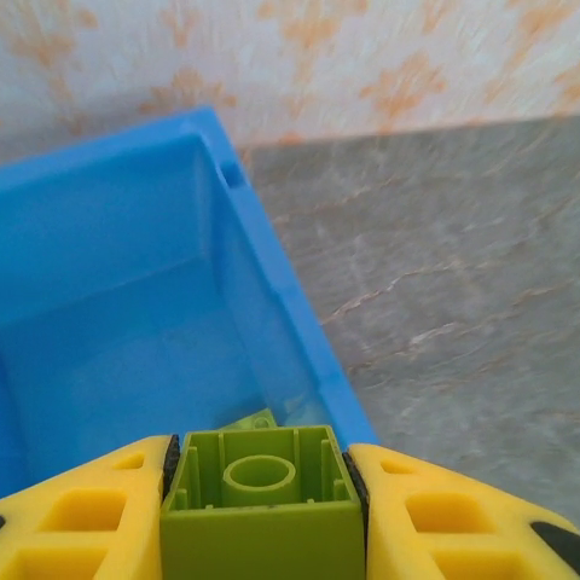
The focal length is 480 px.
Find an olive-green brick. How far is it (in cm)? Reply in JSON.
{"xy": [261, 520], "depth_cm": 6.4}
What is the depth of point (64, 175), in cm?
18.9
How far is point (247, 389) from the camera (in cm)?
26.5
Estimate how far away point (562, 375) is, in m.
0.286
